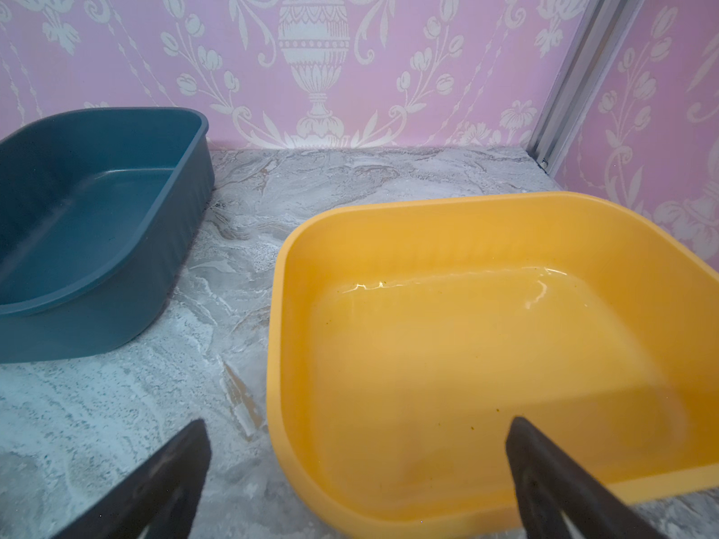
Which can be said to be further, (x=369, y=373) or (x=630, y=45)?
(x=630, y=45)

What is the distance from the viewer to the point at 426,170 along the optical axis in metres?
0.367

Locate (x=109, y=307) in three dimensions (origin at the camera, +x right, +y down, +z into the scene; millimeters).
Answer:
(-147, 21, 177)

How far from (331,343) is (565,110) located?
0.416m

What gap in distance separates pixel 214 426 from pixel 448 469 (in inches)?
5.15

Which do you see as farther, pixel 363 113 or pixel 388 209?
pixel 363 113

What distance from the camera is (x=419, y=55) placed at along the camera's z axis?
14.24 inches

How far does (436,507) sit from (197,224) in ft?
0.891

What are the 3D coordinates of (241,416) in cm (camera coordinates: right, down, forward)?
(-6.9, 8.0, 17.8)

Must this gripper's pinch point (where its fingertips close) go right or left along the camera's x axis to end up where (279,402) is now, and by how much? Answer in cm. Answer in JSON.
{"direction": "left", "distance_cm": 2.9}

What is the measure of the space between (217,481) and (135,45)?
0.422m

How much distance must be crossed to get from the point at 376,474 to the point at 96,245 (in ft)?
0.934

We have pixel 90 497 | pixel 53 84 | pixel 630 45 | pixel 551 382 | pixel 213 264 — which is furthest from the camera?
pixel 53 84

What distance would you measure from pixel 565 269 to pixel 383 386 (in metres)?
0.179

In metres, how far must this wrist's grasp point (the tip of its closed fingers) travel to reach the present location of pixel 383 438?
0.088

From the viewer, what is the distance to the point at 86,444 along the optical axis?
0.165 m

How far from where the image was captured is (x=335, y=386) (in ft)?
0.621

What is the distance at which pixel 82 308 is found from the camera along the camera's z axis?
0.165 meters

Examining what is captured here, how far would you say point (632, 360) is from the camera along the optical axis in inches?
8.22

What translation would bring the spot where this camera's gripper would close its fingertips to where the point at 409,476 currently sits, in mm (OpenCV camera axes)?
(28, 53, 65)

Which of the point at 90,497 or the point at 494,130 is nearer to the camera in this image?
the point at 90,497

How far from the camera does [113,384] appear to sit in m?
0.186

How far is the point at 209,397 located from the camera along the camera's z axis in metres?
0.183

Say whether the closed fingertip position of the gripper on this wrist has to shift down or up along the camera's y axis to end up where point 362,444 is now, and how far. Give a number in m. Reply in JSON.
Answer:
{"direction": "down", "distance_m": 0.042}

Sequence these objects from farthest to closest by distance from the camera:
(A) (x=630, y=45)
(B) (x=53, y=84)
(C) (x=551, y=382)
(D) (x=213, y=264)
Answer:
(B) (x=53, y=84)
(A) (x=630, y=45)
(D) (x=213, y=264)
(C) (x=551, y=382)

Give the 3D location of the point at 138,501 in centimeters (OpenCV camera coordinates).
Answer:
(-5.2, 5.1, 7.1)

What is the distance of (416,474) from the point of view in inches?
6.34
